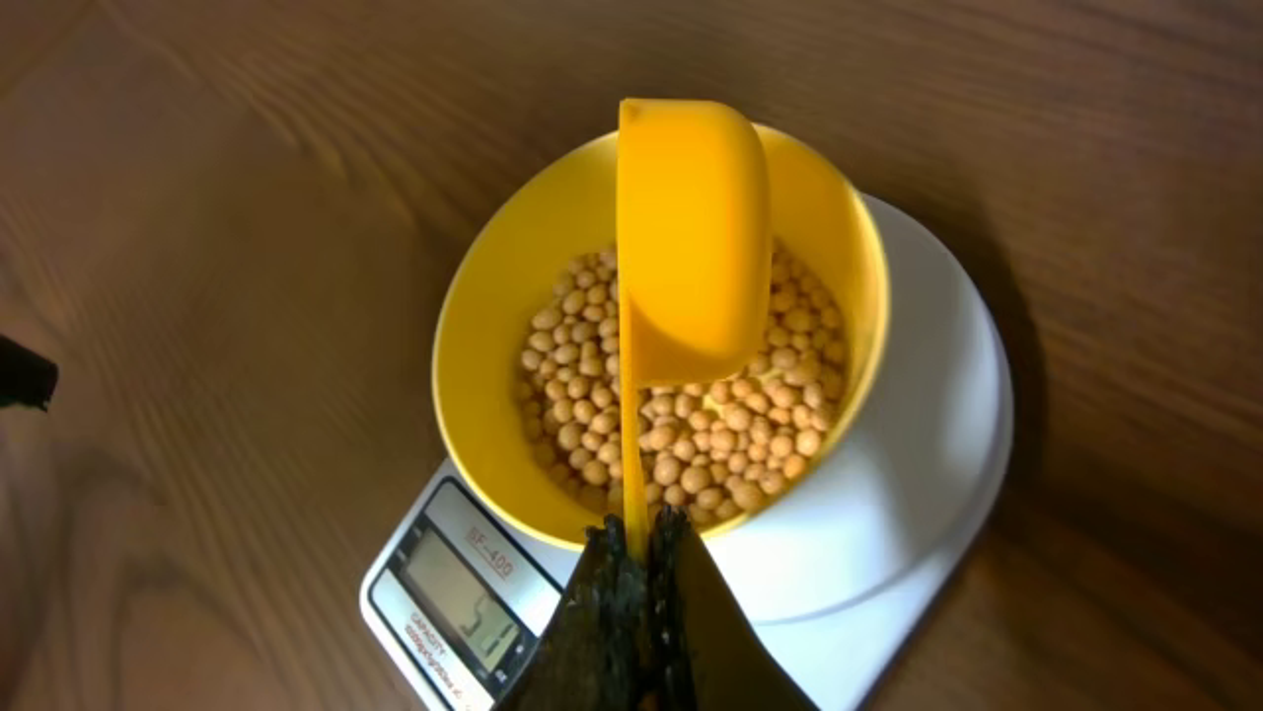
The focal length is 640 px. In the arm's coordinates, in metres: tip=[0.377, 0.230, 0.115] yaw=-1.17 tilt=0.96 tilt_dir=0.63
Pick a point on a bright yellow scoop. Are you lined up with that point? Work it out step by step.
Bright yellow scoop: at (695, 228)
Where the gripper would land if it went straight down: (747, 646)
Error right in the image: about 0.015 m (measured in the arm's xy plane; from this camera angle, the point appears left of the landing spot)
Error up in the image: about 0.062 m
Image right, in the arm's axes = (cos(yaw), sin(yaw)) = (cos(-1.17), sin(-1.17)) = (0.390, -0.921)
Image up, in the arm's axes = (-sin(yaw), cos(yaw)) = (0.921, 0.390)
Move = error right * image right + error up * image up = 0.015 * (0.390, -0.921) + 0.062 * (0.921, 0.390) = (0.063, 0.010) m
Goal = tip + move = (0.377, 0.230) + (0.063, 0.010) = (0.440, 0.240) m
Distance to move = sqrt(0.063^2 + 0.010^2) = 0.064 m
Lined up (within 0.02 m)? 0.064 >= 0.02, so no
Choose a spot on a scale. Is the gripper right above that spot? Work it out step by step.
Scale: at (835, 563)
Where the gripper would land if it went straight down: (747, 646)
Error right in the image: about 0.030 m
Error up in the image: about 0.017 m
Image right, in the arm's axes = (cos(yaw), sin(yaw)) = (cos(-1.17), sin(-1.17)) = (0.390, -0.921)
Image up, in the arm's axes = (-sin(yaw), cos(yaw)) = (0.921, 0.390)
Move = error right * image right + error up * image up = 0.030 * (0.390, -0.921) + 0.017 * (0.921, 0.390) = (0.027, -0.021) m
Goal = tip + move = (0.377, 0.230) + (0.027, -0.021) = (0.404, 0.209) m
Distance to move = sqrt(0.027^2 + (-0.021)^2) = 0.034 m
Lined up (within 0.02 m)? 0.034 >= 0.02, so no
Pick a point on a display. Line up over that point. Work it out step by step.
Display: at (448, 585)
Where the gripper would land if it went straight down: (747, 646)
Error right in the image: about -0.098 m
Error up in the image: about 0.020 m
Image right, in the arm's axes = (cos(yaw), sin(yaw)) = (cos(-1.17), sin(-1.17)) = (0.390, -0.921)
Image up, in the arm's axes = (-sin(yaw), cos(yaw)) = (0.921, 0.390)
Move = error right * image right + error up * image up = -0.098 * (0.390, -0.921) + 0.020 * (0.921, 0.390) = (-0.020, 0.098) m
Goal = tip + move = (0.377, 0.230) + (-0.020, 0.098) = (0.357, 0.328) m
Distance to move = sqrt((-0.020)^2 + 0.098^2) = 0.100 m
Already lined up (within 0.02 m)? 0.100 >= 0.02, so no
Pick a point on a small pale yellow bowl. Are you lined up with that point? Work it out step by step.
Small pale yellow bowl: at (549, 226)
Where the gripper would land if it went straight down: (747, 646)
Error right in the image: about -0.039 m
Error up in the image: about 0.114 m
Image right, in the arm's axes = (cos(yaw), sin(yaw)) = (cos(-1.17), sin(-1.17)) = (0.390, -0.921)
Image up, in the arm's axes = (-sin(yaw), cos(yaw)) = (0.921, 0.390)
Move = error right * image right + error up * image up = -0.039 * (0.390, -0.921) + 0.114 * (0.921, 0.390) = (0.090, 0.080) m
Goal = tip + move = (0.377, 0.230) + (0.090, 0.080) = (0.467, 0.310) m
Distance to move = sqrt(0.090^2 + 0.080^2) = 0.120 m
Lined up (within 0.02 m)? 0.120 >= 0.02, so no
